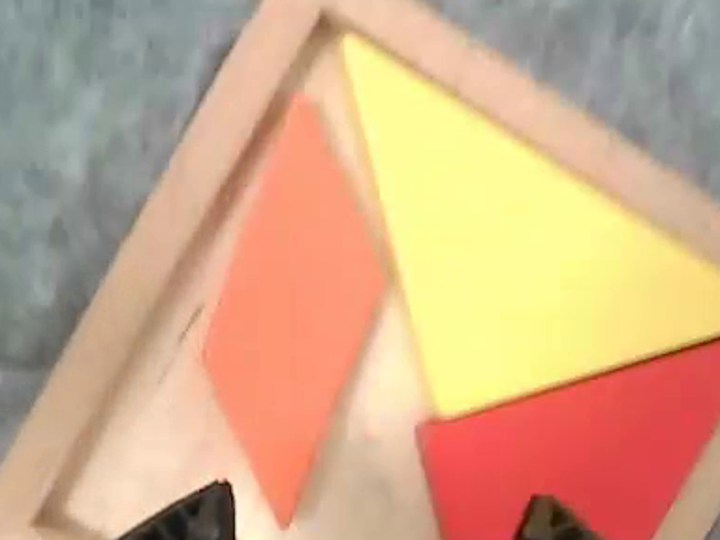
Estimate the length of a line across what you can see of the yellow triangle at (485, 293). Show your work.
True size ≈ 4.7 cm
Endpoints: (429, 381), (565, 169)
Apparent size = √((565 - 429)² + (381 - 169)²) = 252 px
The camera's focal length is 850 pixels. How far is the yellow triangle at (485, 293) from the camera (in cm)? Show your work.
Depth = focal length · true size / apparent size = 850 · 4.7 / 252 = 15.9 cm
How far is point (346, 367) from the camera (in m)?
0.158
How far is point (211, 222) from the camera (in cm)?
15.5
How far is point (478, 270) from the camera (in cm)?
15.7
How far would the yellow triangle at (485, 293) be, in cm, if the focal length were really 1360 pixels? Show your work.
Depth = focal length · true size / apparent size = 1360 · 4.7 / 252 = 25.4 cm
